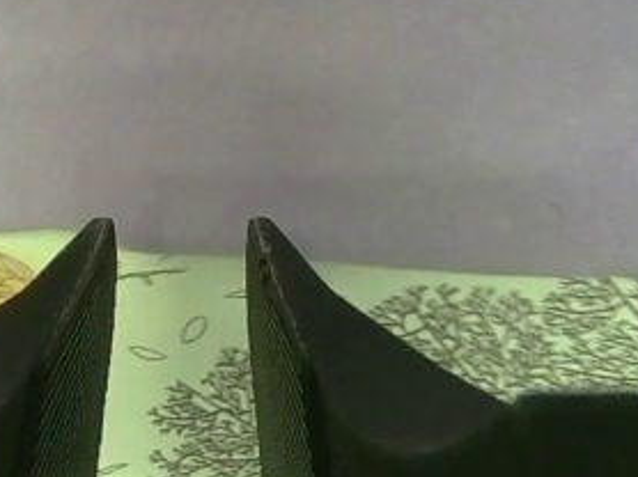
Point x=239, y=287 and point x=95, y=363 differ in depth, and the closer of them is point x=95, y=363.
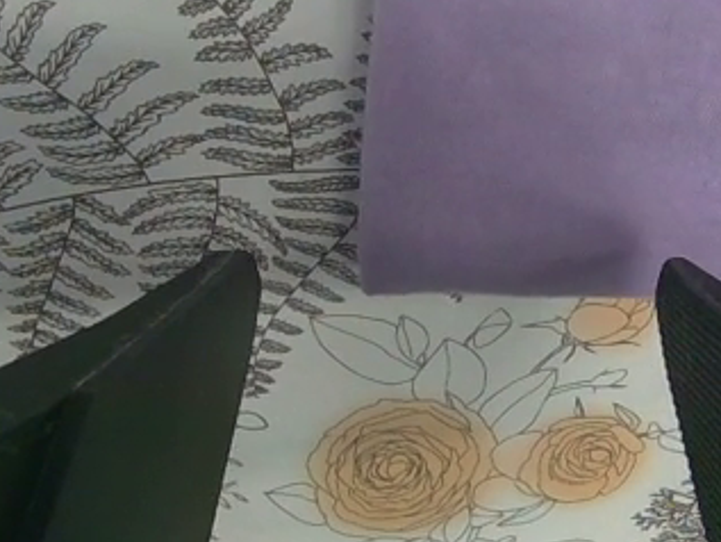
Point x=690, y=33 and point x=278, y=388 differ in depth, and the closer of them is point x=690, y=33.
